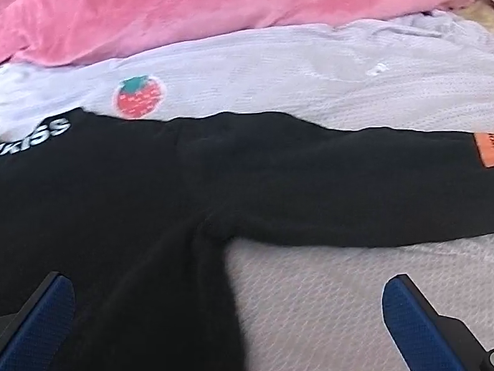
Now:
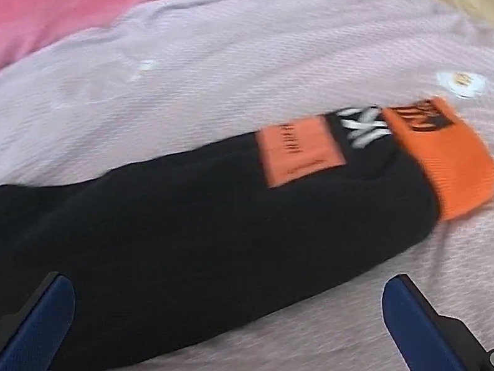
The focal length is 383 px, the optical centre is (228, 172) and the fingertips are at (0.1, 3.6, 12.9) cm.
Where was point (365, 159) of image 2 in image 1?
out of view
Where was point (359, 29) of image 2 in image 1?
out of view
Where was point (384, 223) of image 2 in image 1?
out of view
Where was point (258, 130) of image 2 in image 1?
[473, 132]
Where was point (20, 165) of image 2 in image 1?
[282, 105]
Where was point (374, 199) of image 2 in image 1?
out of view
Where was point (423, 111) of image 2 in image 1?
out of view
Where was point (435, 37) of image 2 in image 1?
out of view
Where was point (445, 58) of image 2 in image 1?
out of view
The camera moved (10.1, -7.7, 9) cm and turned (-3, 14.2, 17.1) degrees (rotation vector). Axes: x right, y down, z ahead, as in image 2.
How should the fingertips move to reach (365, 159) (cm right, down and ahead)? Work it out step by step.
Same point in image 1: out of view, so can't triangulate
Estimated depth ≈ 19.7 cm
Right of the camera ≈ 7.4 cm
Down from the camera ≈ -0.7 cm
From the fingertips = (right, down, depth) - fingertips = (7.4, -0.7, 19.7) - (0.1, 3.6, 12.9) = (7.3, -4.3, 6.8) cm
Between the fingers? no
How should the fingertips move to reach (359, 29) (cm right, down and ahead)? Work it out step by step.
Same point in image 1: out of view, so can't triangulate
Estimated depth ≈ 29.4 cm
Right of the camera ≈ 11.0 cm
Down from the camera ≈ -12.1 cm
From the fingertips = (right, down, depth) - fingertips = (11.0, -12.1, 29.4) - (0.1, 3.6, 12.9) = (10.9, -15.7, 16.5) cm
Between the fingers? no
